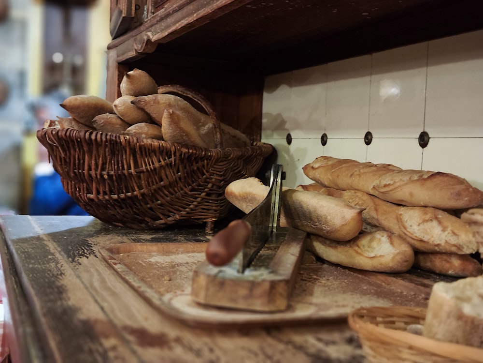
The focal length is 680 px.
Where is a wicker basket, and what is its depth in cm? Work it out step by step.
Position in the image: (149, 174)
Opposite edges: (54, 167), (253, 174)
Span in pixels = sqrt((253 - 54)**2 + (174 - 167)**2) = 199 px
Actual span ~ 39.7 cm
Depth = focal length * actual span / span in pixels = 680 * 39.7 / 199 = 135.7 cm
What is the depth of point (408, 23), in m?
1.251
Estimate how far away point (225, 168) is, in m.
1.382
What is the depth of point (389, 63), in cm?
137.4
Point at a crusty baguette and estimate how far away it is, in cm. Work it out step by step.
Position in the image: (410, 222)
Opposite edges: (298, 186), (476, 246)
Span in pixels = sqrt((476 - 298)**2 + (246 - 186)**2) = 188 px
Actual span ~ 30.6 cm
Depth = focal length * actual span / span in pixels = 680 * 30.6 / 188 = 110.7 cm
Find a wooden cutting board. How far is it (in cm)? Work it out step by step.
Position in the image: (305, 303)
Opposite edges: (109, 264), (425, 300)
Span in pixels = sqrt((425 - 109)**2 + (300 - 264)**2) = 318 px
Actual span ~ 47.6 cm
Depth = focal length * actual span / span in pixels = 680 * 47.6 / 318 = 101.8 cm
